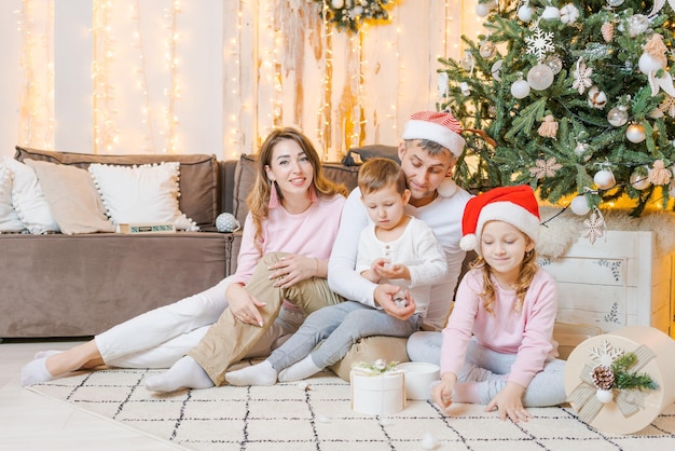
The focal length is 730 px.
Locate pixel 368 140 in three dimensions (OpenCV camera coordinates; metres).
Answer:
(0.20, -0.55, 4.69)

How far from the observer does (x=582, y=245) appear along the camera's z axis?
280cm

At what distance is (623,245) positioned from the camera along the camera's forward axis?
273 cm

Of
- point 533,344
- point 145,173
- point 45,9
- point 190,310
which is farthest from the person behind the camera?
point 45,9

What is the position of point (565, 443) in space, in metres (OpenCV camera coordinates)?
(0.55, 0.53, 1.76)

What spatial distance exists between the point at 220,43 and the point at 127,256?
1.94 metres

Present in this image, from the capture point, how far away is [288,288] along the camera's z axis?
2422 mm

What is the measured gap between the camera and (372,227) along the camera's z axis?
2432 mm

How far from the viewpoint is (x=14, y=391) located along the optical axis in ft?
7.42

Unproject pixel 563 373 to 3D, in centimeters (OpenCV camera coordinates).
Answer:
(63, 41, 203)

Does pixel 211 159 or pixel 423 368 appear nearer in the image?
pixel 423 368

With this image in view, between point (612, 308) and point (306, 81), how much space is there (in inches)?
101

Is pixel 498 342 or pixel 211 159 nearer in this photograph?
pixel 498 342

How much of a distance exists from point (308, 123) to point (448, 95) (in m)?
1.74

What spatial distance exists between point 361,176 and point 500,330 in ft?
2.14

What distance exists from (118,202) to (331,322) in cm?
161

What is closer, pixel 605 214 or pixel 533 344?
pixel 533 344

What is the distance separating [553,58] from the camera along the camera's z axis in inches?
103

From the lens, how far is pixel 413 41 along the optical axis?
15.2 feet

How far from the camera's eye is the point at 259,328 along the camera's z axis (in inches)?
90.5

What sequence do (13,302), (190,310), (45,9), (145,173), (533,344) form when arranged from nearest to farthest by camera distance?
(533,344) → (190,310) → (13,302) → (145,173) → (45,9)

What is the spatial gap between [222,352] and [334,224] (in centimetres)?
66

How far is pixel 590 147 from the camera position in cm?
257
